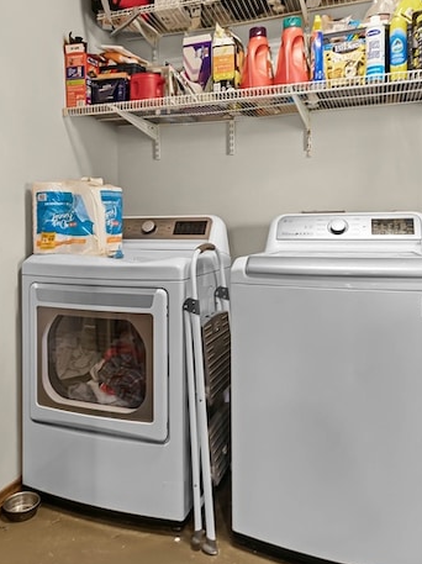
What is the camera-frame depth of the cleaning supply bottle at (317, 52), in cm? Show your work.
Edges: (316, 15), (317, 82)
Physical size across the line of sight: about 28.0 cm
Apparent size = sqrt((317 - 316)^2 + (82 - 15)^2) = 67 px
Focal length: about 510 px
Distance = focal length * physical size / apparent size = 510 * 28.0 / 67 = 213.1 cm
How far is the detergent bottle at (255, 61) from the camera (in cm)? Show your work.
Edges: (257, 26), (257, 89)
Physical size across the line of sight: about 28.3 cm
Apparent size = 89 - 26 = 63 px
Distance = focal length * physical size / apparent size = 510 * 28.3 / 63 = 229.1 cm
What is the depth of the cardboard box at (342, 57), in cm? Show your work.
Edges: (347, 32), (347, 83)
Physical size across the line of sight: about 21.0 cm
Apparent size = 83 - 32 = 51 px
Distance = focal length * physical size / apparent size = 510 * 21.0 / 51 = 210.0 cm
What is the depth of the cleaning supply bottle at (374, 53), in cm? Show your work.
Edges: (375, 16), (375, 83)
Physical size across the line of sight: about 26.6 cm
Apparent size = 83 - 16 = 67 px
Distance = focal length * physical size / apparent size = 510 * 26.6 / 67 = 202.5 cm
